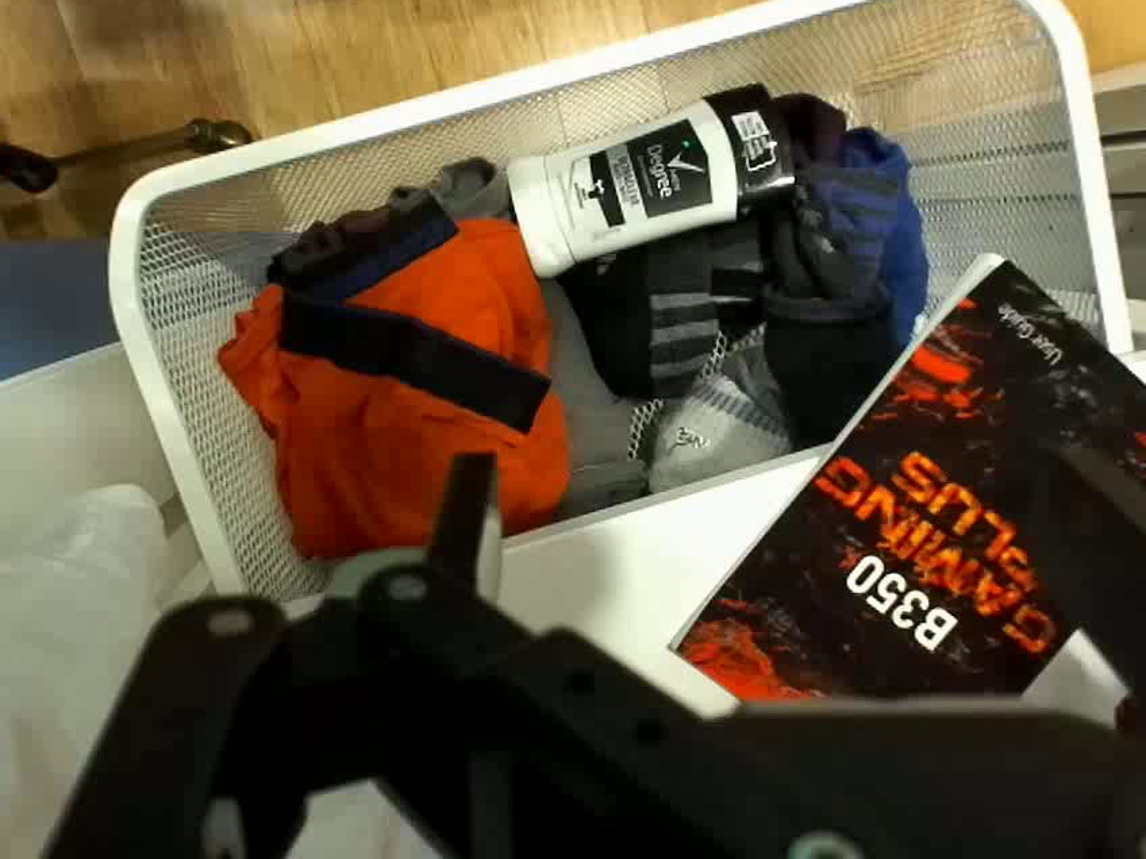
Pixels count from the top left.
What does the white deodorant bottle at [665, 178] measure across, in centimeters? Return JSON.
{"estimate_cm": 6.0}
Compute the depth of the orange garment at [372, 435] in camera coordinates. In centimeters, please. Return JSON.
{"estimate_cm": 48.1}
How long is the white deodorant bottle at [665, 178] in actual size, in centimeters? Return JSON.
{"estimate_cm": 14.5}
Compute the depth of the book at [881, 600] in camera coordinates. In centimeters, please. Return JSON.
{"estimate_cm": 41.8}
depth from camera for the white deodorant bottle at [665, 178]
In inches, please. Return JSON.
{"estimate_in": 20.1}
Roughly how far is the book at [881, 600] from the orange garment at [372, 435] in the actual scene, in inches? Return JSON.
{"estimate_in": 9.7}
